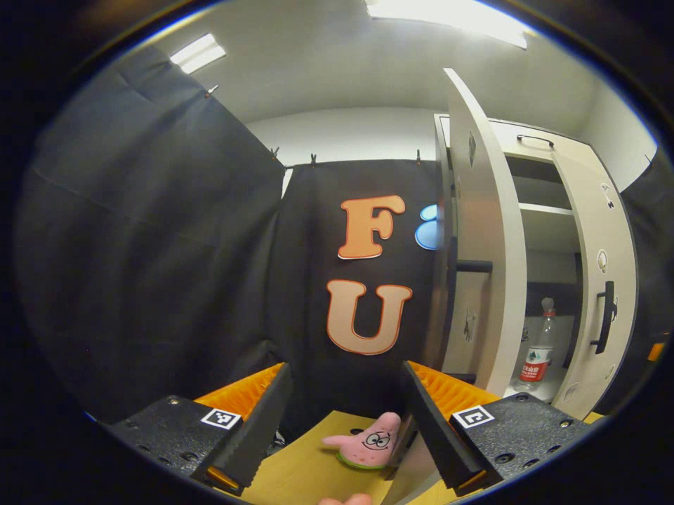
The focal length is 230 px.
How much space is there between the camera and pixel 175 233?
0.464 m

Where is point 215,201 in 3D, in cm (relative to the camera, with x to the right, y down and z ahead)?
(-37.4, -17.7, 60.1)

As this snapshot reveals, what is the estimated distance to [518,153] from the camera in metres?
0.345

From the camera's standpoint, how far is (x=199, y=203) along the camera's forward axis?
1.772ft

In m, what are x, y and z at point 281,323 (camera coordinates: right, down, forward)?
(-0.207, 0.295, 0.769)

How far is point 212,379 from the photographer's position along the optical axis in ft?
1.565

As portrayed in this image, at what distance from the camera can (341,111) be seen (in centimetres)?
180.6

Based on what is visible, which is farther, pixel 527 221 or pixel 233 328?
pixel 233 328

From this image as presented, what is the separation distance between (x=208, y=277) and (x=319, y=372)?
0.598 meters

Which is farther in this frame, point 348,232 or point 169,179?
point 348,232

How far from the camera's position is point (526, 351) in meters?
0.419

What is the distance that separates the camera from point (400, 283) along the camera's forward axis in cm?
76.9

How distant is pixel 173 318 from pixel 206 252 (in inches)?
9.06

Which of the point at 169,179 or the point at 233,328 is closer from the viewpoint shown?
the point at 169,179

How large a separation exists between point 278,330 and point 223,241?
40.8 centimetres

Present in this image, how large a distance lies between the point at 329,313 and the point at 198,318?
474 millimetres

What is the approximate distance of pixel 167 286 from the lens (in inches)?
16.92

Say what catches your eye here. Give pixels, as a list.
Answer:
- pink star-shaped plush toy (369, 442)
- bottle (537, 351)
